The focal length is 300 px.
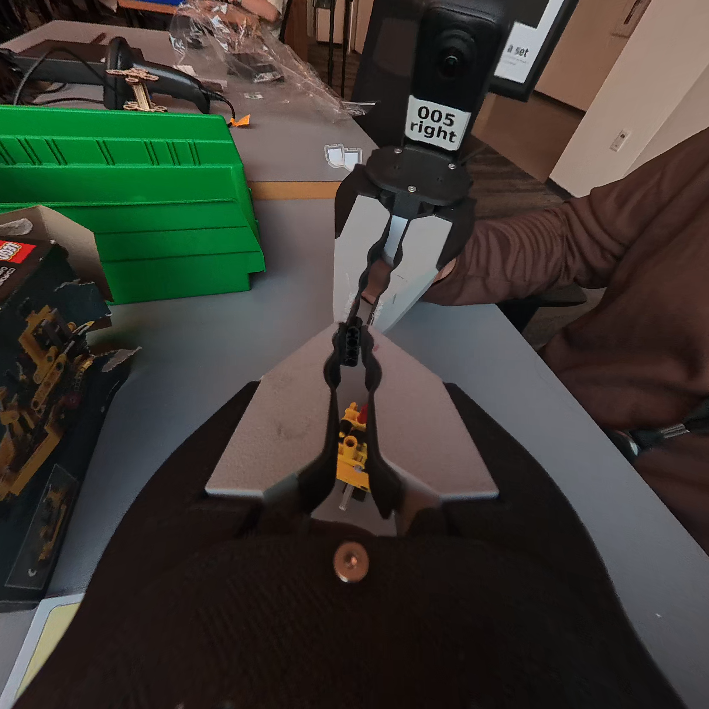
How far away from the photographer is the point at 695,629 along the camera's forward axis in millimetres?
177

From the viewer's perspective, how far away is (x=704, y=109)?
1768 millimetres

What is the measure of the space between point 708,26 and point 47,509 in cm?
315.5

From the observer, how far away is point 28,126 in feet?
1.007

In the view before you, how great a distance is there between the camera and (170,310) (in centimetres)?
28.7

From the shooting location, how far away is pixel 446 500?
0.207ft

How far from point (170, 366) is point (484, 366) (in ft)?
0.930

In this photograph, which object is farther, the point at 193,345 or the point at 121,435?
the point at 193,345

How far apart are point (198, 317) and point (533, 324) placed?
1514 mm

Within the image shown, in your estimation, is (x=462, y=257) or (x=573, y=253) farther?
(x=573, y=253)

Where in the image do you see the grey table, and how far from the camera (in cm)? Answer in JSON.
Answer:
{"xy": [499, 403], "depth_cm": 26.4}

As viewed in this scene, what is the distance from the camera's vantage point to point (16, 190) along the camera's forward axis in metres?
0.336

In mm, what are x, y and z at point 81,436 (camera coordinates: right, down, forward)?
(-169, 51, 184)

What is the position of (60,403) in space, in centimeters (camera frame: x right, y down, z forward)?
(-16.0, 2.6, 16.2)

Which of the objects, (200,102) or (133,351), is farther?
(200,102)

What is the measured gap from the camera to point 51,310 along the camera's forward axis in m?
0.149

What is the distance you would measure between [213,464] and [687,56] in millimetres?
3076

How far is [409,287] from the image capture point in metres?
0.165

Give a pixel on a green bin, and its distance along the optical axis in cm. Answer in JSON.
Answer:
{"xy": [126, 215], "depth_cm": 21.9}
